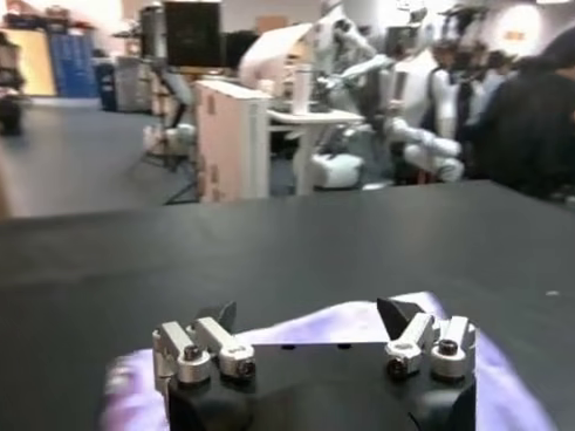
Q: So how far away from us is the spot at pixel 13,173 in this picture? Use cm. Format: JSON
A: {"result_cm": 333.3}
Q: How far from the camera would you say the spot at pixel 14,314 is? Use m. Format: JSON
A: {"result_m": 0.382}
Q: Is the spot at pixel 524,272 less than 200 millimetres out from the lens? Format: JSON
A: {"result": false}
